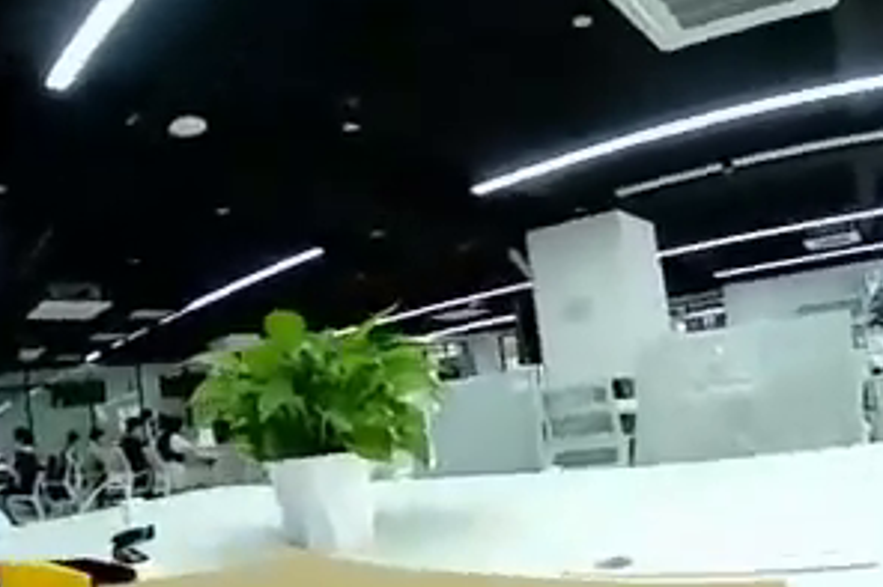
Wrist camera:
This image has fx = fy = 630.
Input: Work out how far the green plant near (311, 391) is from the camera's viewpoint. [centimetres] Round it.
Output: 80 centimetres or so.
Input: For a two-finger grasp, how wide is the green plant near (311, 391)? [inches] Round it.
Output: Roughly 7 inches.
